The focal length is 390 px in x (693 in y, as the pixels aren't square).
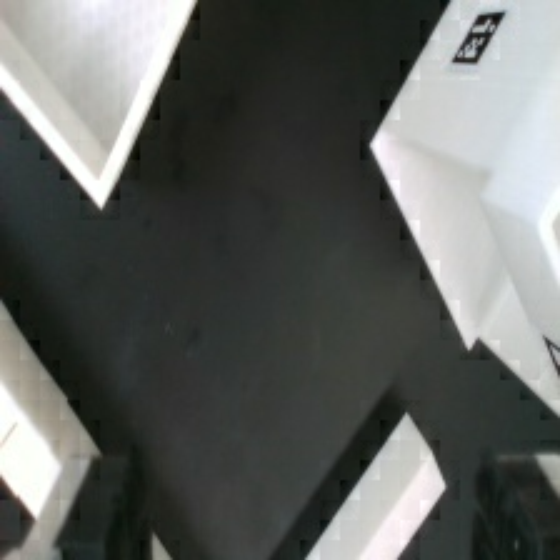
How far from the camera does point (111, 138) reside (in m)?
0.202

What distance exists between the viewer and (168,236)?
21.8 cm

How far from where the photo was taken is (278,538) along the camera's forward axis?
0.267 metres

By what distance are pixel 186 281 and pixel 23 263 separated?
0.265ft

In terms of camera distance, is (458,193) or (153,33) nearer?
(153,33)

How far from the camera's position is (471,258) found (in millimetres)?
263

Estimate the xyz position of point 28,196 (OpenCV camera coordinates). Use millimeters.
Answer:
(-128, -22, 199)

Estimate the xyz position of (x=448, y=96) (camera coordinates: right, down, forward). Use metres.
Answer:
(0.081, -0.050, 0.196)

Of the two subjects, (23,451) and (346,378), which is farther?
(346,378)

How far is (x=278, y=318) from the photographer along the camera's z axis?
0.794ft

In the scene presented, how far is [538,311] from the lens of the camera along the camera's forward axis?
0.153 metres

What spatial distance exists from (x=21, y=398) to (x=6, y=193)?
0.058 m

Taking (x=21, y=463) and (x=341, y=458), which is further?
(x=341, y=458)

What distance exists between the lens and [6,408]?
0.599 ft

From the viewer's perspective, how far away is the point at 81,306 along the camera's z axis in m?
0.213

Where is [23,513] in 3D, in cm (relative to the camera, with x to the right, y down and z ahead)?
(-14.6, 7.5, 22.2)

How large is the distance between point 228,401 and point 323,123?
110 mm

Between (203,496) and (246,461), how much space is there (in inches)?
1.14

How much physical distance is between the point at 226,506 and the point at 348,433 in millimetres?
85

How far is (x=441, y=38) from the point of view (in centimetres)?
22.5
